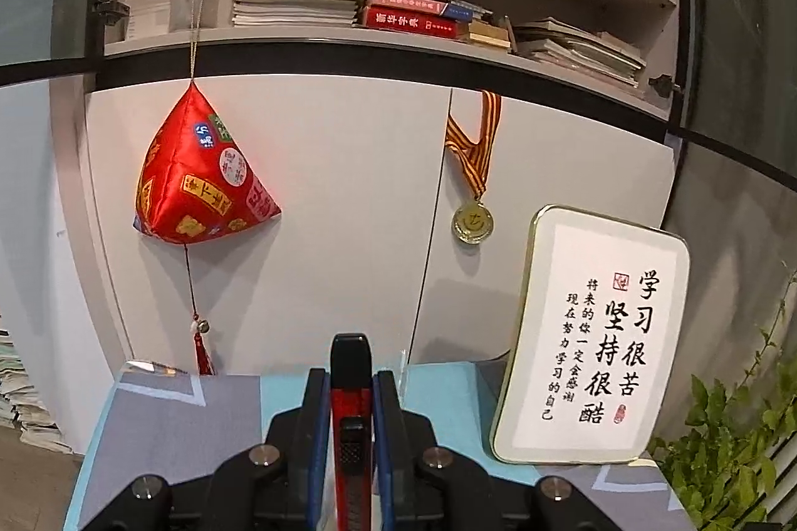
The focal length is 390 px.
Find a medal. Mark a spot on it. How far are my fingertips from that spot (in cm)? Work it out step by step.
Where the fingertips would meet: at (355, 384), depth ≈ 13.1 cm
Medal: at (474, 221), depth ≈ 55.8 cm
Forward = object depth − fingertip depth = 55.8 − 13.1 = 42.7 cm
Right of the fingertips ≈ 17.8 cm
Down from the fingertips ≈ -13.0 cm
Straight-line distance = √(forward² + right² + down²) = √(42.7² + 17.8² + (-13.0)²) = 48.1 cm
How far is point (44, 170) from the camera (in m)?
0.38
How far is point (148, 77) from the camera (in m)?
0.42
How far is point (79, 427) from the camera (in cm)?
62.7
